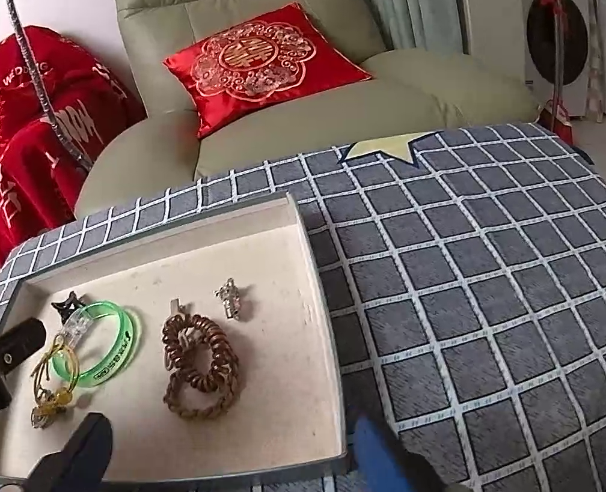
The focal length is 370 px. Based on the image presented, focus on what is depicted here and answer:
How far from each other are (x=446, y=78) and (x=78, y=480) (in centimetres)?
86.2

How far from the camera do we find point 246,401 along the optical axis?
0.667 feet

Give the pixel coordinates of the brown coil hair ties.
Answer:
(201, 364)

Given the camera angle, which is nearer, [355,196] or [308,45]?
[355,196]

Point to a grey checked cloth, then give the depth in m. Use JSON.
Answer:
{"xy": [513, 331], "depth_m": 0.209}

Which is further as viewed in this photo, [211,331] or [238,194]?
[238,194]

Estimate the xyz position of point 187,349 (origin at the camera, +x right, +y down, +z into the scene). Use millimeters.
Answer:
(-75, 67, 226)

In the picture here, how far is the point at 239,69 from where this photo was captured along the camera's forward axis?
2.610 feet

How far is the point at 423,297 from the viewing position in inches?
9.54

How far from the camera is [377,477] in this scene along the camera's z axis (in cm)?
8.4

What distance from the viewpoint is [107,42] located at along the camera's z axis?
123.1 cm

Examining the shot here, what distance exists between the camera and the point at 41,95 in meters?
0.627

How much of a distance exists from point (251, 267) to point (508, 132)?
354 millimetres

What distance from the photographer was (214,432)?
7.50 inches

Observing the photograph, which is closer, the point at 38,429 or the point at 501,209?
the point at 38,429

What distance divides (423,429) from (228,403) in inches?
4.51

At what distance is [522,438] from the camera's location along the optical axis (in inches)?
6.30

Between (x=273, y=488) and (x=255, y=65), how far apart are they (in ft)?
2.772

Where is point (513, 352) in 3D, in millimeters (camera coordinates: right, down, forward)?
(135, 58, 199)
